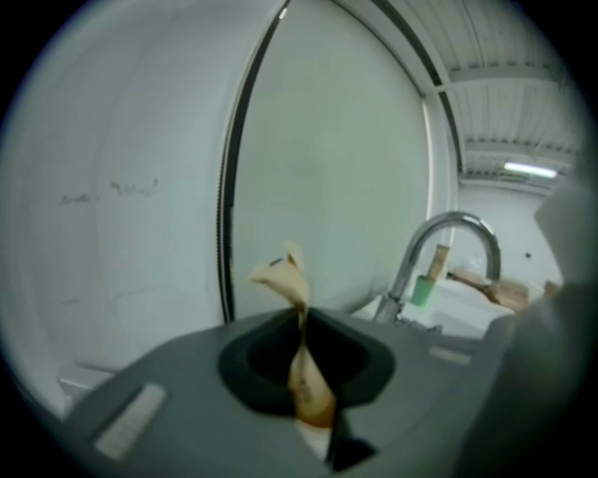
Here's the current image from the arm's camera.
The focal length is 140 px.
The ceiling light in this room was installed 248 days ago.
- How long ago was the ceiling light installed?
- 248 days ago
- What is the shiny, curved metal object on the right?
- A faucet
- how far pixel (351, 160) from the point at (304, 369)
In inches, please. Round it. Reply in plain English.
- Looks like 18 in.
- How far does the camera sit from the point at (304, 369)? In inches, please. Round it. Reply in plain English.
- Estimated at 4 in.
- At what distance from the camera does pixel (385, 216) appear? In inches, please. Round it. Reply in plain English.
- Close to 21 in.
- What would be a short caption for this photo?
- Gripper holding a pale, twisted item near a sink
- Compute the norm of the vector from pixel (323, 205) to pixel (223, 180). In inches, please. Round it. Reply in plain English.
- About 9 in apart.
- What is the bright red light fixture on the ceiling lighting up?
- The light fixture on the ceiling is glowing white, not red.
